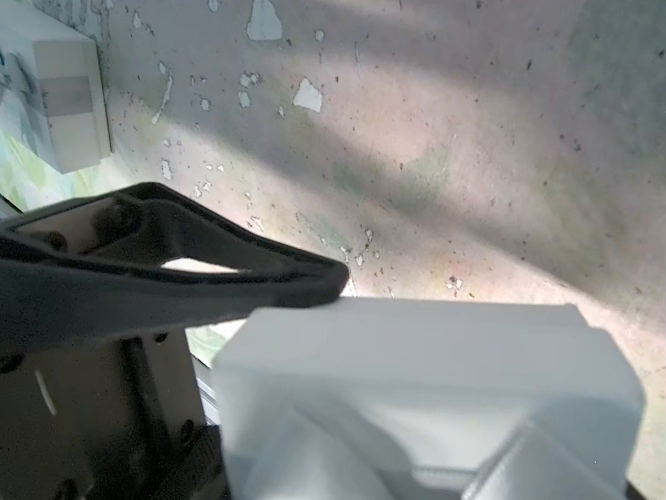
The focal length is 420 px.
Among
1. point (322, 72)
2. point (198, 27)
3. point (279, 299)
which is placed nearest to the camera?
point (279, 299)

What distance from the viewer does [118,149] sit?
1.007 ft

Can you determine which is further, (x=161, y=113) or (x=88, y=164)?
(x=88, y=164)

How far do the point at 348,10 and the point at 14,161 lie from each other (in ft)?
1.249

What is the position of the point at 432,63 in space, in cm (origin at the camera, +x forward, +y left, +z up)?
(14.9, -3.7, 6.4)

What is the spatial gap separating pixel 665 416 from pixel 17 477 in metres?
0.195

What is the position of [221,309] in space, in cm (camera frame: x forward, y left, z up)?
(10.1, 2.3, -1.2)

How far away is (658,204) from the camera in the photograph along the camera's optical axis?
0.389 ft

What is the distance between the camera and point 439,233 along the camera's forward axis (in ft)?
0.572

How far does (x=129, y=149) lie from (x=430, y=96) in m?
0.220

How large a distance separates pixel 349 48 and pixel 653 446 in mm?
189

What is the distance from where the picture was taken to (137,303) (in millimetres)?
101

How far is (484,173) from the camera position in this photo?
5.96 inches

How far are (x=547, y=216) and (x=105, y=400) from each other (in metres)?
0.147

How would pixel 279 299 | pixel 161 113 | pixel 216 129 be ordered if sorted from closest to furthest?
pixel 279 299 < pixel 216 129 < pixel 161 113

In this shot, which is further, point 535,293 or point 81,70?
point 81,70

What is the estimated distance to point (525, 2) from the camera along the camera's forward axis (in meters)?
0.122

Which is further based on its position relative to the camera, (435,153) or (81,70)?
(81,70)

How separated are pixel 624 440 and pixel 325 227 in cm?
16.8

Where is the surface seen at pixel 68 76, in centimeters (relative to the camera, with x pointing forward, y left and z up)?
(27.4, 15.0, 9.5)

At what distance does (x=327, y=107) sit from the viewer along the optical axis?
186mm

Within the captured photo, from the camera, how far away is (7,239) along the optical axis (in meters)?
0.104

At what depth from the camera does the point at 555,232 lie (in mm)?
143
